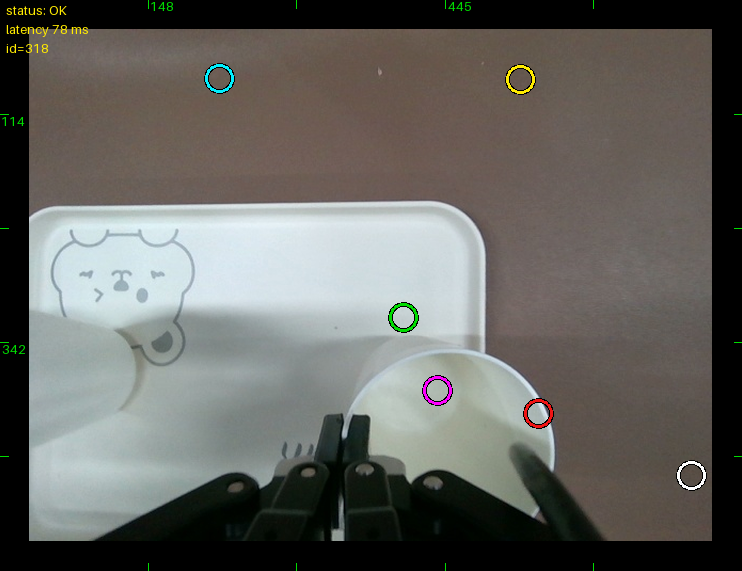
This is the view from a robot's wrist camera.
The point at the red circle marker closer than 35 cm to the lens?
Yep.
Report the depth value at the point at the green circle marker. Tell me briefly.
I'd estimate 25.2 cm.
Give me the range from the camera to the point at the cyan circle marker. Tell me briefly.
About 27.8 cm from the camera.
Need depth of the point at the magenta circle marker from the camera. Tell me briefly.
Roughly 23.5 cm from the viewpoint.
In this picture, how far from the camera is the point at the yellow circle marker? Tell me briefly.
That's 25.6 cm.
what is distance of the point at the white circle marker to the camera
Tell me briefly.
23.3 cm, roughly.
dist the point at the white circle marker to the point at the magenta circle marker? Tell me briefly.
Around 15.2 cm, point to point.
